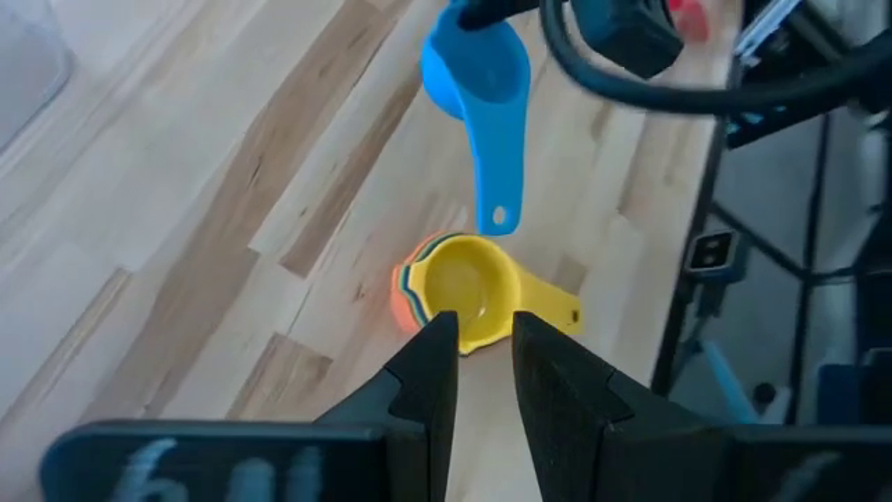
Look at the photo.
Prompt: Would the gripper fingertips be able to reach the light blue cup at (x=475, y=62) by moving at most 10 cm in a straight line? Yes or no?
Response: No.

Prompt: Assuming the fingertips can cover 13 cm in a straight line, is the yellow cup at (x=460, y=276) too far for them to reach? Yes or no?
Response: Yes.

